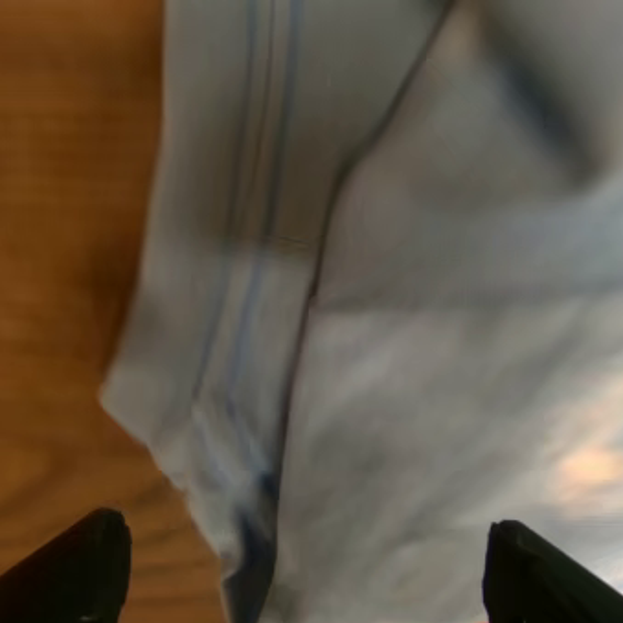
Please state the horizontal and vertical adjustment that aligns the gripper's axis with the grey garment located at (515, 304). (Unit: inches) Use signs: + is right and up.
1.6, 1.0
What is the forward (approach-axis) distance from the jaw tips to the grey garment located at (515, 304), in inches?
1.4
